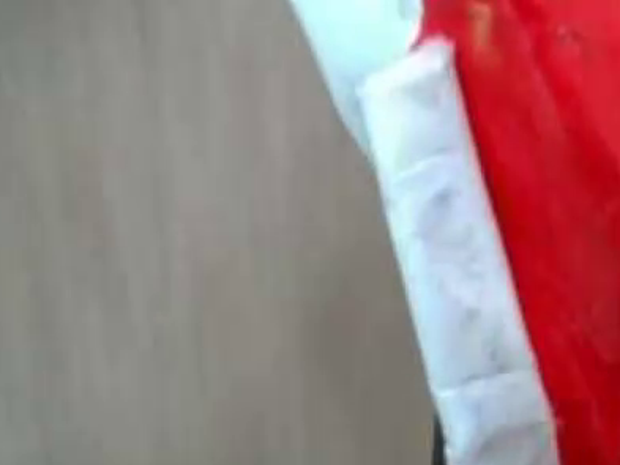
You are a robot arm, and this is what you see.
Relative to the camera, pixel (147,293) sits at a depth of 27 cm.
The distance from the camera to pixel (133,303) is 27 cm.
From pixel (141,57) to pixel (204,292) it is 8 cm.
